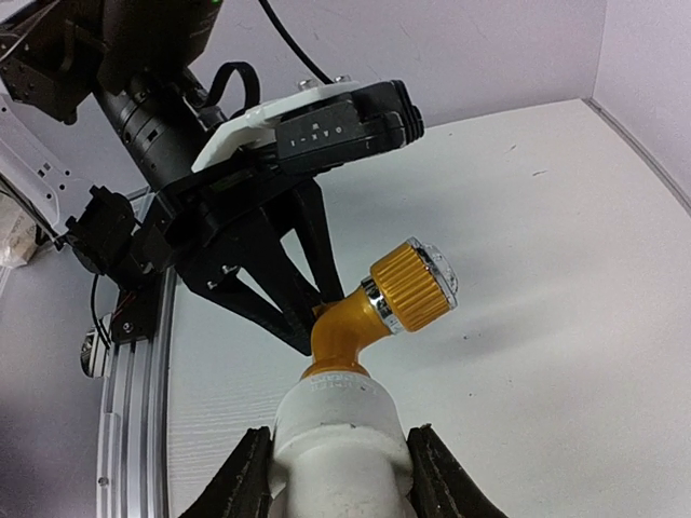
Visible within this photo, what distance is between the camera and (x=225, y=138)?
142 mm

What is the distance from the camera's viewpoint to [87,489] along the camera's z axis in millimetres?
313

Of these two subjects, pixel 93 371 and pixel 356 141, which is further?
pixel 93 371

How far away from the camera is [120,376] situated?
395 millimetres

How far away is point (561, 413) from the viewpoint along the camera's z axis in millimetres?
274

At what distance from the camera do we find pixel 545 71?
1.640 feet

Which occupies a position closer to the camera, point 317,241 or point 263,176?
point 263,176

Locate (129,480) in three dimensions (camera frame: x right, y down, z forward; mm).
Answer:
(-228, 242, 313)

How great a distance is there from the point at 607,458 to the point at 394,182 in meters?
0.410

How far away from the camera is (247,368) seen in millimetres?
378

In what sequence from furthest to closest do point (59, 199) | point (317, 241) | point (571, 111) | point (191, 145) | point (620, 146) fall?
point (571, 111)
point (620, 146)
point (59, 199)
point (317, 241)
point (191, 145)

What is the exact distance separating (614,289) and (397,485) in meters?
0.377

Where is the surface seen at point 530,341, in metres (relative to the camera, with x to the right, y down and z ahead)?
(0.187, 0.079, 0.322)

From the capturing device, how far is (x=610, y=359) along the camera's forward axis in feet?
0.938

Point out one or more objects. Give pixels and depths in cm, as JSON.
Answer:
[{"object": "white pipe fitting", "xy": [340, 432], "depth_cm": 8.2}, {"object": "orange faucet", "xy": [351, 324], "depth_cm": 16.2}]

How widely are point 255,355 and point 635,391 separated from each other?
394 mm

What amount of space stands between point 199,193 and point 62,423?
0.459m

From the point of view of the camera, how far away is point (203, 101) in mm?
171
